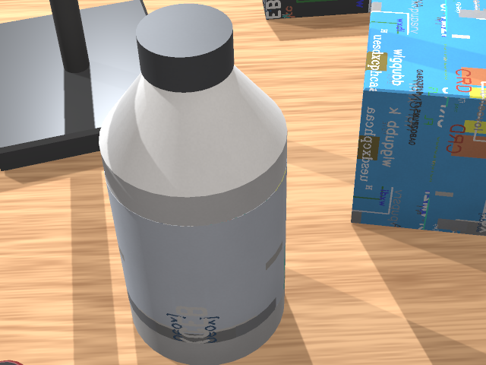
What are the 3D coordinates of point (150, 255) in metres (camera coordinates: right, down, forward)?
(-0.032, 0.025, 0.282)

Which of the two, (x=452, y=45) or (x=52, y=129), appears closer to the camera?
(x=452, y=45)

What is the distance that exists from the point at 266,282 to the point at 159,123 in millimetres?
81

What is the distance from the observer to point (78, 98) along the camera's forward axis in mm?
423

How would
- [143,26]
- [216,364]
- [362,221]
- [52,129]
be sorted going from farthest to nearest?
[52,129] → [362,221] → [216,364] → [143,26]

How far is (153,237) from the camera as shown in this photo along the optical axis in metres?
0.27

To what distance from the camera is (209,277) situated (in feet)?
0.93

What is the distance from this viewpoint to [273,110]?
0.28 metres

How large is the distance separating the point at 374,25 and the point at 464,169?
2.88 inches

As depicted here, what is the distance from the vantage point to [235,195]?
0.858 ft

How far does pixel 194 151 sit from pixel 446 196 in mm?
143

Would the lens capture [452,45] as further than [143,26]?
Yes

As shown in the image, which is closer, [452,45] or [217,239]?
[217,239]

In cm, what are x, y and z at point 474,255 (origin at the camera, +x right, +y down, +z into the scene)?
(10.2, 3.2, 35.9)

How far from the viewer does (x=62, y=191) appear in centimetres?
39.5

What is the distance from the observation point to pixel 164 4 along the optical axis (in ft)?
1.69

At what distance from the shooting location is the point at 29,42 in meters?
0.46

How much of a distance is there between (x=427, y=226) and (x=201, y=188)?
0.15 metres

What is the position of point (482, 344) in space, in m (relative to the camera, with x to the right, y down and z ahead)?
(0.095, 0.064, 0.326)

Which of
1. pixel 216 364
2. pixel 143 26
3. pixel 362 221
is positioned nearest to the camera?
pixel 143 26

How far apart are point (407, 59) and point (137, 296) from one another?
0.14 metres

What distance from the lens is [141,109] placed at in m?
0.26
